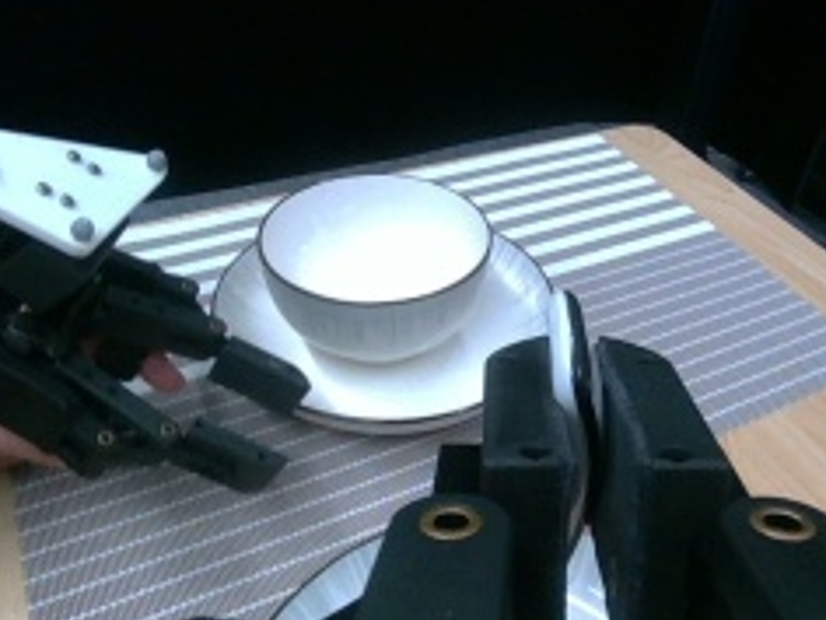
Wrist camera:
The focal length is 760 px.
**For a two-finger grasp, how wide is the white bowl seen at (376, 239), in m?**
Close to 0.114 m.

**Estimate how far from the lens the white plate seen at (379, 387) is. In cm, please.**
Approximately 39.1 cm.

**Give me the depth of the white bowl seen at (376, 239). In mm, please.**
It's about 422 mm away.

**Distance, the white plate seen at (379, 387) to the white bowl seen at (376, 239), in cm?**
Roughly 8.7 cm in a straight line.

